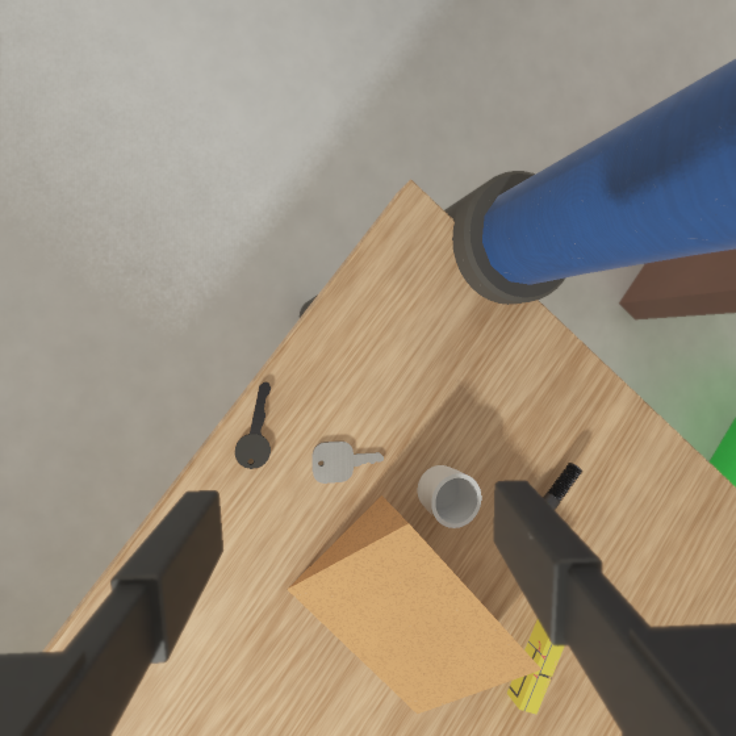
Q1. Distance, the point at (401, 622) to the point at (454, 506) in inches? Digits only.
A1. 3.2

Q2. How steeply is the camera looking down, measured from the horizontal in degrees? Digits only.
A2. 74

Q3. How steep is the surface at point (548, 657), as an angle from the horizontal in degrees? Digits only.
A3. 1

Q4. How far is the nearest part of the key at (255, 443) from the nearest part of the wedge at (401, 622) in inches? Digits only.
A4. 2.9

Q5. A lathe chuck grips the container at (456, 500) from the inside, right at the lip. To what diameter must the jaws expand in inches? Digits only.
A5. 1.2

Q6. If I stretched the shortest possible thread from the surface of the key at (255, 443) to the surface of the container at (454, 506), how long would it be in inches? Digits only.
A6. 4.1

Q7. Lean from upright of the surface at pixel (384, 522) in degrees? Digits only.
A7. 0

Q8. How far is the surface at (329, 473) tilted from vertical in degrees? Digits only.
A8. 90

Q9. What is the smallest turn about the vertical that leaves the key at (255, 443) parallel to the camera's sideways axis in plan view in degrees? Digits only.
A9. 69

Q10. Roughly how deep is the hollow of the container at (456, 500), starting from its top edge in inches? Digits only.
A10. 1.0

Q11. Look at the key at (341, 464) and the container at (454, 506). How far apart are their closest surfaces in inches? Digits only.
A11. 1.2

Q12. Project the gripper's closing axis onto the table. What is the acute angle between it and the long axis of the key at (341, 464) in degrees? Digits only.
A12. 1

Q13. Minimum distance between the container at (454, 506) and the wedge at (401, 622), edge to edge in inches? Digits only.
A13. 0.6

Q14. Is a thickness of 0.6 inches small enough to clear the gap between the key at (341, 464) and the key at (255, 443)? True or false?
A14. true

